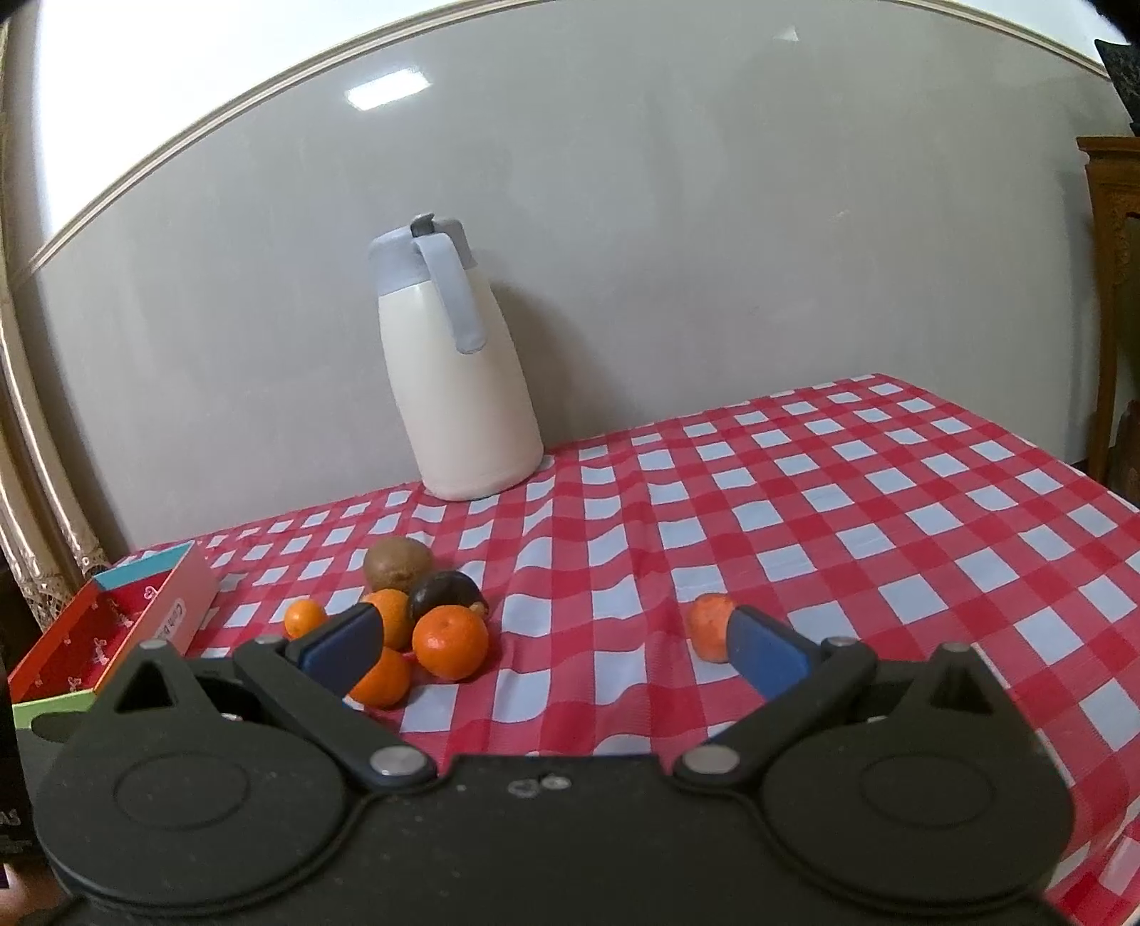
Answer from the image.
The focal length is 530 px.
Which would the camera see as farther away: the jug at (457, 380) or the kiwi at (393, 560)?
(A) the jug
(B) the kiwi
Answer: (A) the jug
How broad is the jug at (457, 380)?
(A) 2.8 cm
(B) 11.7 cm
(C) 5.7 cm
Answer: (B) 11.7 cm
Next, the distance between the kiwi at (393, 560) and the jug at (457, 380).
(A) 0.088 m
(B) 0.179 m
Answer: (B) 0.179 m
